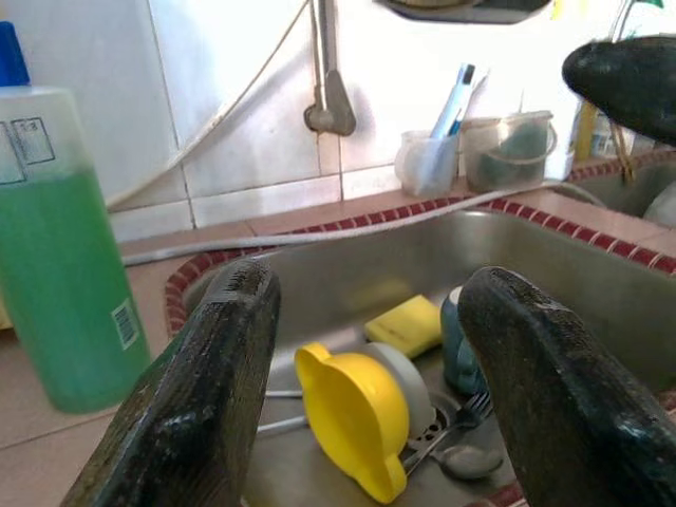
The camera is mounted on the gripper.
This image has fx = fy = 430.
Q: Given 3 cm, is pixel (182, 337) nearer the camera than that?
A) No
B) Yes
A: A
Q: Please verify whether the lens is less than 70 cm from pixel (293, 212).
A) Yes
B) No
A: A
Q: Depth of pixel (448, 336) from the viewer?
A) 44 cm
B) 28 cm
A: A
